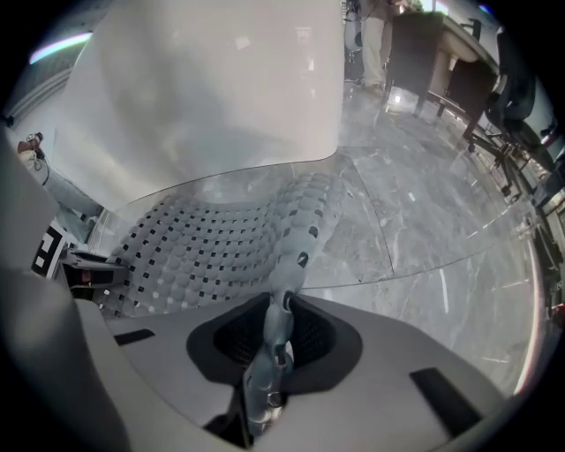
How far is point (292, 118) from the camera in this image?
0.833 ft

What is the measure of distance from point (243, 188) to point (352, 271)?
31.4cm

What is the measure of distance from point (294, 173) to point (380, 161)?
262 mm

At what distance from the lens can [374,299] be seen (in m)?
0.179

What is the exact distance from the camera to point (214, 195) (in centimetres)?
34.6

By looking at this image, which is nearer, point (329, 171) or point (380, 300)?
point (380, 300)

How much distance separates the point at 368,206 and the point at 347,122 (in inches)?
17.80

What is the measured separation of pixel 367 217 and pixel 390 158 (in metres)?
0.260

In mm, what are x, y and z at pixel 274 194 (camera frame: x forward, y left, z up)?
(309, 14, 80)

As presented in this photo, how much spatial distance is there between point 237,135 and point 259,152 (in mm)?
70

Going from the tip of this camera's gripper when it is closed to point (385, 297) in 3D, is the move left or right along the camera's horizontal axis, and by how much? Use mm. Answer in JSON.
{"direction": "right", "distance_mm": 185}

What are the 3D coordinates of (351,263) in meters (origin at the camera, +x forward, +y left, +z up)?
(0.213, -0.126, -0.062)

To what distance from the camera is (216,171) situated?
37.8 centimetres

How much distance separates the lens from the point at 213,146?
0.307 m

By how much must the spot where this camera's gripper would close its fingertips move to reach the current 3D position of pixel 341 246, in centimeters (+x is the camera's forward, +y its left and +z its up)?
(12.3, -11.9, 1.9)

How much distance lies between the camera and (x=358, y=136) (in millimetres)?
381

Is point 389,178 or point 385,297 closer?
point 385,297

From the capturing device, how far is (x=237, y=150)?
1.056ft

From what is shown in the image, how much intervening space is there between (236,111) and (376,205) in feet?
1.235

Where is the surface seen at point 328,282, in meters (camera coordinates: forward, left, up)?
(0.206, -0.082, -0.091)

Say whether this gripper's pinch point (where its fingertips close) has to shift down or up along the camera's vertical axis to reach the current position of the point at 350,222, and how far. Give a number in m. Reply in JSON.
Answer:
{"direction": "up", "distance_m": 0.066}

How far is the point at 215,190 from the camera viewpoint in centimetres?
35.5

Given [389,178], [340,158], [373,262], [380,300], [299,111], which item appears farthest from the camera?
[340,158]

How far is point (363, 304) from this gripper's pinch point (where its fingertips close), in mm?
176

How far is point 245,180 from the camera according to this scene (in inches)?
13.77

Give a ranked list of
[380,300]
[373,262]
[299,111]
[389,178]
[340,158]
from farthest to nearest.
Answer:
1. [340,158]
2. [389,178]
3. [299,111]
4. [373,262]
5. [380,300]

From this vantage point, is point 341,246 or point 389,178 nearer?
point 341,246
